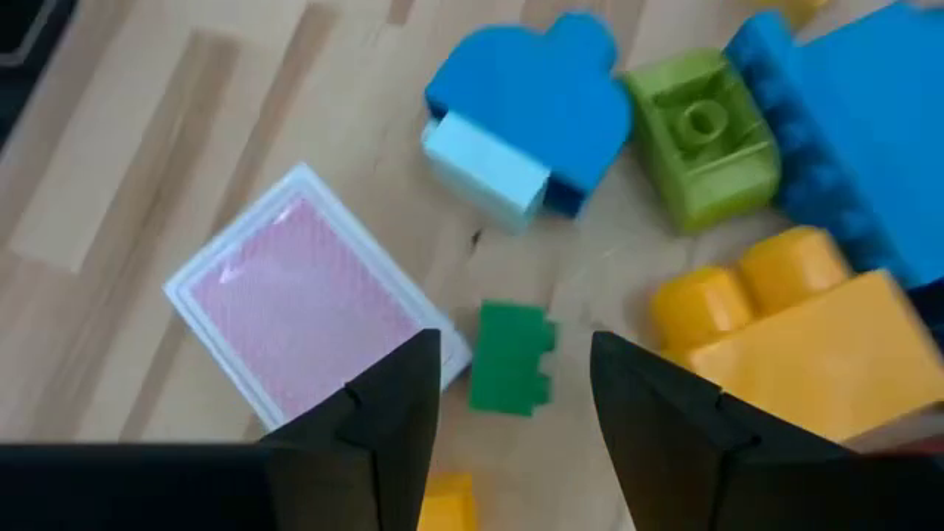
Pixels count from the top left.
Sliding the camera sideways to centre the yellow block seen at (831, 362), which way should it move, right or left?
Right
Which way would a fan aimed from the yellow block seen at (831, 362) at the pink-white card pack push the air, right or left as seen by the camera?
Left
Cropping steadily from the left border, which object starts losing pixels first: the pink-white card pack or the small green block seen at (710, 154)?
The pink-white card pack
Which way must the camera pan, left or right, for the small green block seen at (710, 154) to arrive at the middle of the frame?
Right
